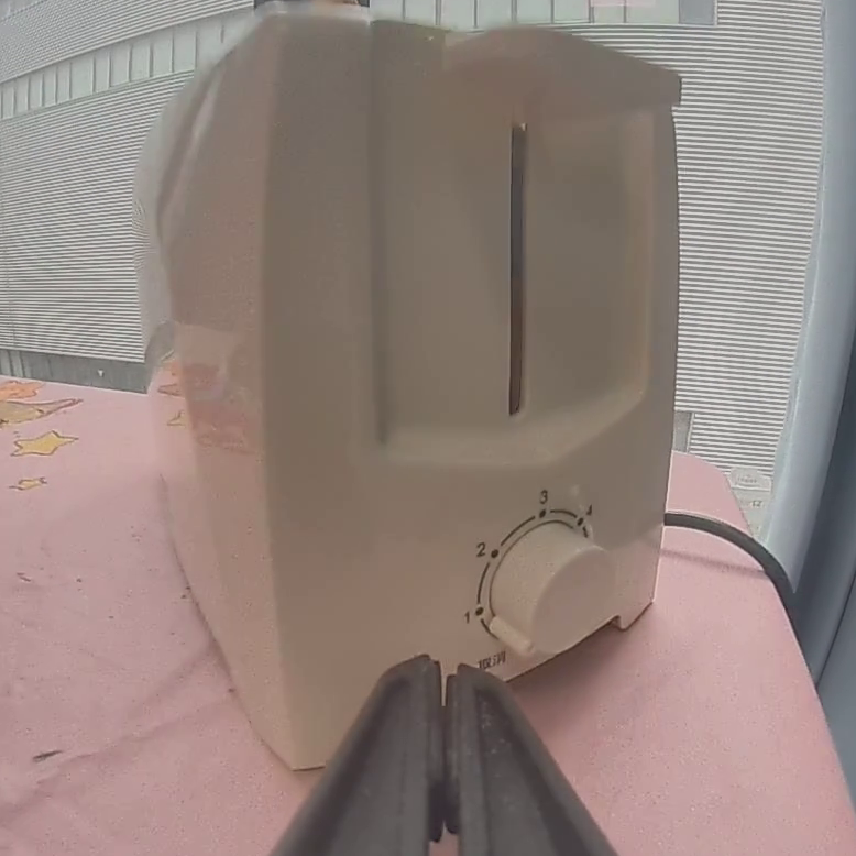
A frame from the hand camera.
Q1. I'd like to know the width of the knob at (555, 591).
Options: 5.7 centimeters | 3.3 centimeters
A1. 3.3 centimeters

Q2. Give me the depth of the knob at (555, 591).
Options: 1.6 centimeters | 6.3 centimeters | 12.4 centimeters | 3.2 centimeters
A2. 12.4 centimeters

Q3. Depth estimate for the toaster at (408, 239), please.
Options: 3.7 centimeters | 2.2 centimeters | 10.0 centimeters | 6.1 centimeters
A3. 10.0 centimeters

